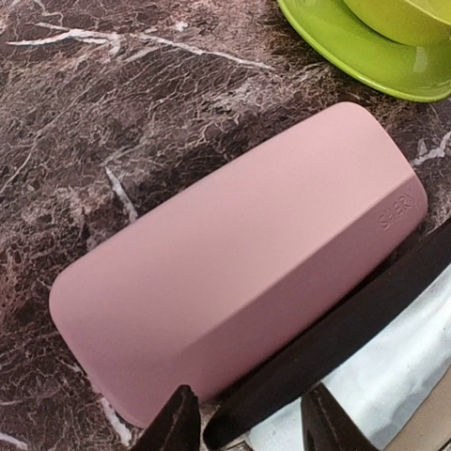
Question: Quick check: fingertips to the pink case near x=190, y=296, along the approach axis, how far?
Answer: 2.6 cm along the approach axis.

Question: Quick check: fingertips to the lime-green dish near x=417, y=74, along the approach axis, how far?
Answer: 15.1 cm along the approach axis.

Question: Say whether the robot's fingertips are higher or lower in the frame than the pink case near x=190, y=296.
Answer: In the frame, the robot's fingertips appear lower than the pink case near x=190, y=296.

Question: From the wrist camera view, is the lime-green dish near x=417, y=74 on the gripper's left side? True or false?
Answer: false

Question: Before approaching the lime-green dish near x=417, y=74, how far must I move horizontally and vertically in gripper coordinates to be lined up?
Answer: It's 11.8 cm to the right and 10.9 cm up.

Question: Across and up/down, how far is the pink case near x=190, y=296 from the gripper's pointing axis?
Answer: To line the gripper up with the pink case near x=190, y=296 in its own frame, it should move 2.1 cm to the left and 2.2 cm up.

